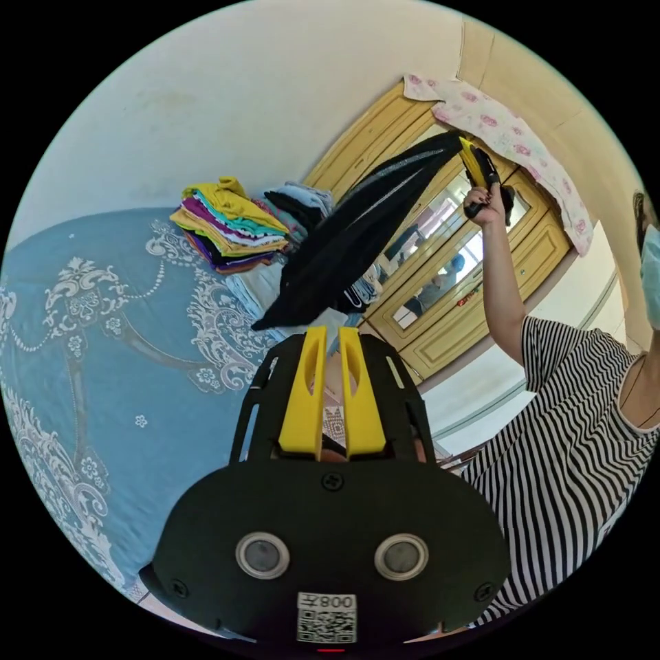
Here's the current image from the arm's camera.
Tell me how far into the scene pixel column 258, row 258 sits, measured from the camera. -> The camera is 70 cm from pixel column 258, row 258.
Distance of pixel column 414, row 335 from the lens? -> Somewhere near 141 cm.
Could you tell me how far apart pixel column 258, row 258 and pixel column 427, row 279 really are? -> About 107 cm apart.
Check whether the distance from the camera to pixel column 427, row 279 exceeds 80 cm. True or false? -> True
